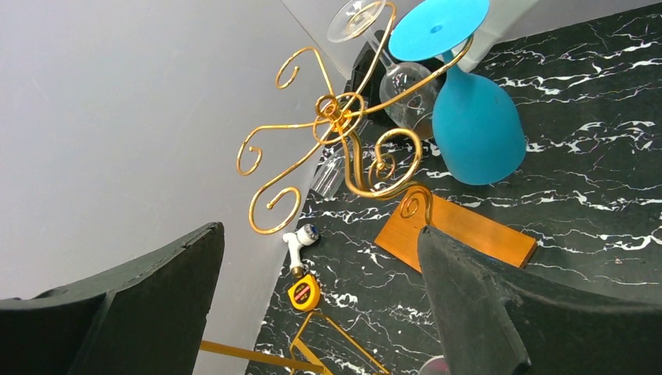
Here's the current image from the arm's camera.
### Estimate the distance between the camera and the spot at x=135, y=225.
About 510 millimeters.

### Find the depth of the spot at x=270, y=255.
About 702 millimeters.

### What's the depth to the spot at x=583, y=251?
About 419 millimeters.

